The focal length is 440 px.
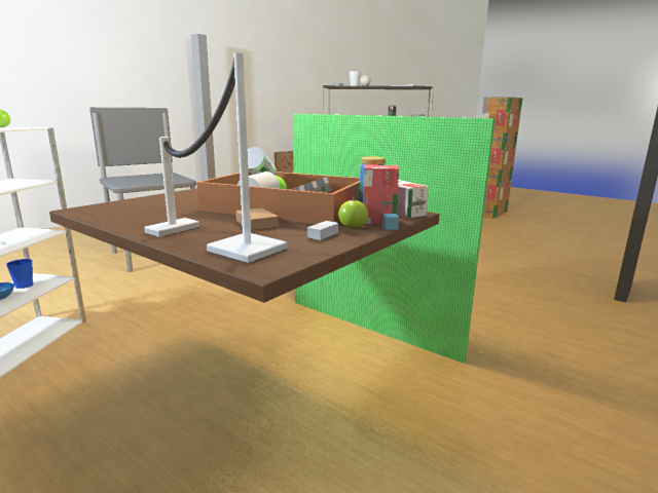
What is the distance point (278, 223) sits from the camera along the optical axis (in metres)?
1.004

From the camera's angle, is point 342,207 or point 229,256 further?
point 342,207

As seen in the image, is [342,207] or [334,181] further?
[334,181]

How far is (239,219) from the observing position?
1.036 meters

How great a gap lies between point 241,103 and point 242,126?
1.54 inches

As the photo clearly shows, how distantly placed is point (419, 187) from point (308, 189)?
27.9 cm

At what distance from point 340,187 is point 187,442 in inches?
32.00

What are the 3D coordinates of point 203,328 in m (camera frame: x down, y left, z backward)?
(0.333, 0.513, -1.789)

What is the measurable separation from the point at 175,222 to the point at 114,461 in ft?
2.139

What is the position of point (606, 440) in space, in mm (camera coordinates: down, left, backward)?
(532, -761, -1208)

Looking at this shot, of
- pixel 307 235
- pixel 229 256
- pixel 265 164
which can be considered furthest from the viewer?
pixel 265 164

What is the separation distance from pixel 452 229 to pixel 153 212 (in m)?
0.930

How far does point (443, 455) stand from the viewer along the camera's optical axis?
114.7 centimetres

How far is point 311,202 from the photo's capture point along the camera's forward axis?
3.368ft

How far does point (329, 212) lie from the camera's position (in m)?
1.015

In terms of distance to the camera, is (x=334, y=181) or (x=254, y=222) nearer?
(x=254, y=222)

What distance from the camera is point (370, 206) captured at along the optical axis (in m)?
1.029

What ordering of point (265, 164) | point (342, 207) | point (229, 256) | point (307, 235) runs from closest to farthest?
1. point (229, 256)
2. point (307, 235)
3. point (342, 207)
4. point (265, 164)

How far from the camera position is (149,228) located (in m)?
0.929

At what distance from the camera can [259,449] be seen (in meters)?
1.160

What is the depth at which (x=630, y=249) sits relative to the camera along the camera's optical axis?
6.600ft

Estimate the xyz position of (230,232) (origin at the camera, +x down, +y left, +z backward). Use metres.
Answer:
(-0.030, 0.214, -0.957)

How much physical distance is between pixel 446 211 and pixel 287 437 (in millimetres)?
859
